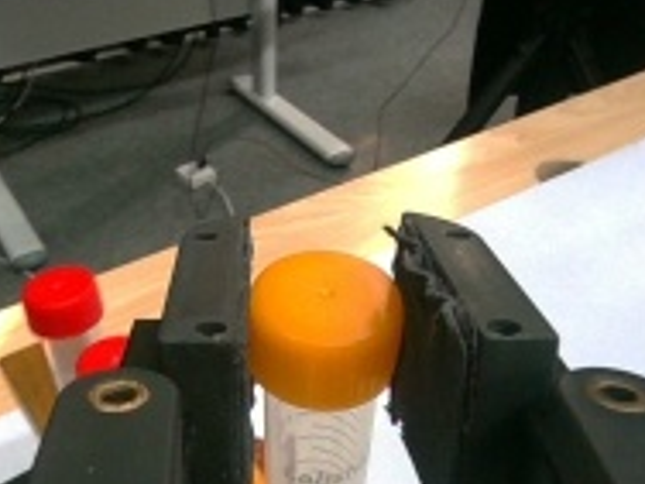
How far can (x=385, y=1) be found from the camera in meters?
2.692

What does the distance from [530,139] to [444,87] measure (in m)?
1.579

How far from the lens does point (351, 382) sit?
8.8 cm

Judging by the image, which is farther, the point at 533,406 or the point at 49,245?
the point at 49,245

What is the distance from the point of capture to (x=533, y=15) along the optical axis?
158.5cm

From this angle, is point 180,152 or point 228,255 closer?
point 228,255

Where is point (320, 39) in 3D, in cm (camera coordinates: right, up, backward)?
(-1.1, 64.3, -239.1)

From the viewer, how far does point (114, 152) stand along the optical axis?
1.785 m

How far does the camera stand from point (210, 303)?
80 millimetres

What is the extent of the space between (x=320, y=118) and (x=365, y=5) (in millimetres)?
862

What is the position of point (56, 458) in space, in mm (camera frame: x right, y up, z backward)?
(-22, -18, -59)

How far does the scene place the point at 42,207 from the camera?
1.587 metres

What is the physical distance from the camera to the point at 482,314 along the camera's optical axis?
78mm

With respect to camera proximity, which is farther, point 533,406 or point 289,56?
point 289,56

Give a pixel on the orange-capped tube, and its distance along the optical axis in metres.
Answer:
(317, 427), 0.093 metres

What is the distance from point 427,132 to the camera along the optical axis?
1928 mm

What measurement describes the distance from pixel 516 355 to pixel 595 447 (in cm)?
1.2

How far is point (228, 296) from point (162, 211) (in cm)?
154.8
